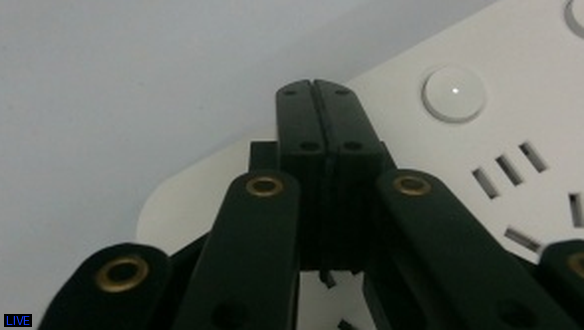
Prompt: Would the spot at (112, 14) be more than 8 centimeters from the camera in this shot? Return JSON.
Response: {"value": true}

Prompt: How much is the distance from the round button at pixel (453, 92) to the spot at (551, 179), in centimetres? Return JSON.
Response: {"value_cm": 3.0}

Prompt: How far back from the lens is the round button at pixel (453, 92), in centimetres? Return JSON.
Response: {"value_cm": 10.7}

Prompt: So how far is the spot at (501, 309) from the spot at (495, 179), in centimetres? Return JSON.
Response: {"value_cm": 5.5}

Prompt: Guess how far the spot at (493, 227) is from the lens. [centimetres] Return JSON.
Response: {"value_cm": 9.9}

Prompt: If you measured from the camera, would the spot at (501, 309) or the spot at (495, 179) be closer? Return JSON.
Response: {"value": "spot at (501, 309)"}

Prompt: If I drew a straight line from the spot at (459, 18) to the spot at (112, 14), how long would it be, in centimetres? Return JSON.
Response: {"value_cm": 13.4}

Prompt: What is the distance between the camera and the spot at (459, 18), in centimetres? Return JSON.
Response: {"value_cm": 14.9}

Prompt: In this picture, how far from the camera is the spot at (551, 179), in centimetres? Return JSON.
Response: {"value_cm": 10.0}

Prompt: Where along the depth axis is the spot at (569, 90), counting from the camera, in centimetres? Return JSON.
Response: {"value_cm": 10.5}

